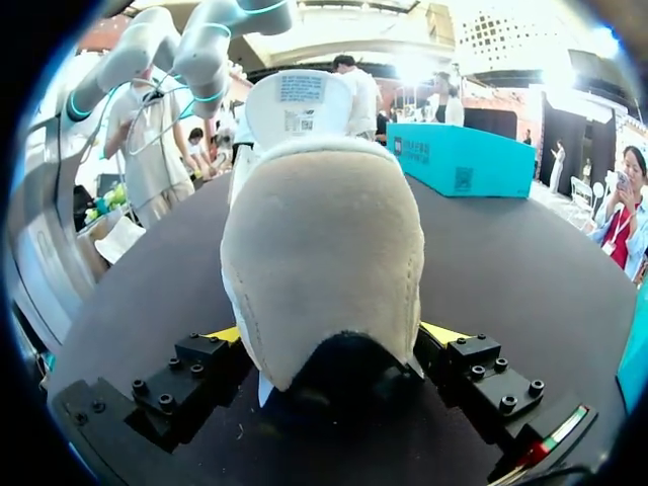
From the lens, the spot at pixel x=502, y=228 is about 25 cm away.
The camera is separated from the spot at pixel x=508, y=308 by 14 cm.
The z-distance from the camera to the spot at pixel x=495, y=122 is 377 cm.
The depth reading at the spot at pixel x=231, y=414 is 8 cm.
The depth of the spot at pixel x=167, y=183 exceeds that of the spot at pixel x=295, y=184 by 75 cm.
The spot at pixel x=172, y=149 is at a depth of 79 cm.
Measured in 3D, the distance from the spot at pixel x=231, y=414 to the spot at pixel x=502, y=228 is 38 cm.
